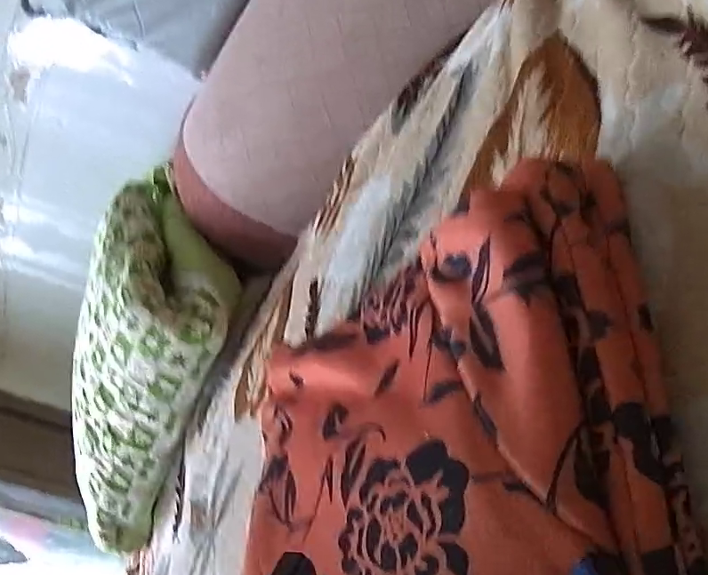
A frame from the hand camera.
The distance between the lens and point x=331, y=552 is 7.9 inches.
Between point x=234, y=223 and point x=189, y=51, the distance is 10.0 inches.
With point x=553, y=487 set to zero depth, point x=234, y=223 sits at 22.2 inches.
From the camera's viewpoint, the farther of point x=189, y=51 and point x=349, y=223 is point x=189, y=51.
